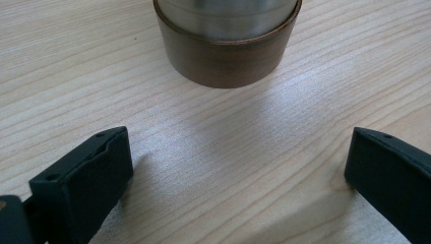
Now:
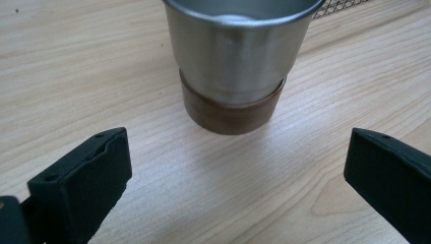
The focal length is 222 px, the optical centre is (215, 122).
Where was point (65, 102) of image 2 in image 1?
[13, 50]
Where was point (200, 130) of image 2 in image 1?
[186, 83]
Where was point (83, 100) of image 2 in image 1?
[37, 47]
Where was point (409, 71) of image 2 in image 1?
out of view
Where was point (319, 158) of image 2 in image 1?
[341, 116]
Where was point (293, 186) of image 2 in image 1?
[306, 152]
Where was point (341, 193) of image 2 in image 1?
hidden
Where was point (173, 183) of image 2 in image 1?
[148, 149]
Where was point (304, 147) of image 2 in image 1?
[321, 103]
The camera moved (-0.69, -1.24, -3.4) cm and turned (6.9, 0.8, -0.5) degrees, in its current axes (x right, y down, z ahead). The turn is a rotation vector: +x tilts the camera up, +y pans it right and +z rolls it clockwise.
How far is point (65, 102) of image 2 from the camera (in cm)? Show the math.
In image 1: (13, 50)
Lens distortion: small
Corrected for the turn = (13, 50) rotated by (-6.9, -0.8, 0.5) degrees = (14, 76)
Disparity in x = 14 − 65 = -51 px
Pixels from centre = 14 − 215 = -201 px
Depth = (focal length × move right − pixels from centre × move ahead) ÷ disparity = (222 × (-0.69) − (-201) × (-3.4)) ÷ (-51) = (-153.18 − 683.4) ÷ (-51) = -836.58 ÷ (-51) = 16.4 cm
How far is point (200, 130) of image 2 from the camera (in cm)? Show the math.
In image 1: (186, 83)
Lens distortion: small
Corrected for the turn = (186, 83) rotated by (-6.9, -0.8, 0.5) degrees = (183, 110)
Disparity in y = 110 − 130 = -20 px
Pixels from centre = 110 − 122 = -12 px
Depth = (focal length × move down − pixels from centre × move ahead) ÷ disparity = (222 × (-1.24) − (-12) × (-3.4)) ÷ (-20) = (-275.28 − 40.8) ÷ (-20) = -316.08 ÷ (-20) = 15.8 cm
